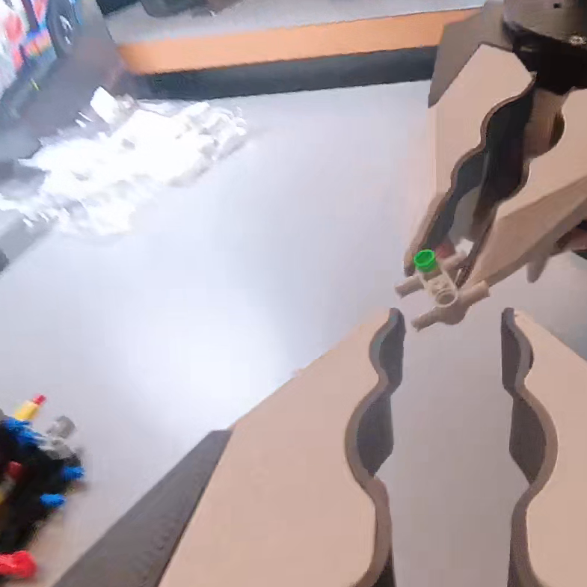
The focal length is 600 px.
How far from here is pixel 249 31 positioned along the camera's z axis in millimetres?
736

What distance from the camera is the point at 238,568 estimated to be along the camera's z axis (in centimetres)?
7.3

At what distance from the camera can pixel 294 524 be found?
0.256ft

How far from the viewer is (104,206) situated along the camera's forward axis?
0.56 meters

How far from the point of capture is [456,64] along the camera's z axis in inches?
8.77
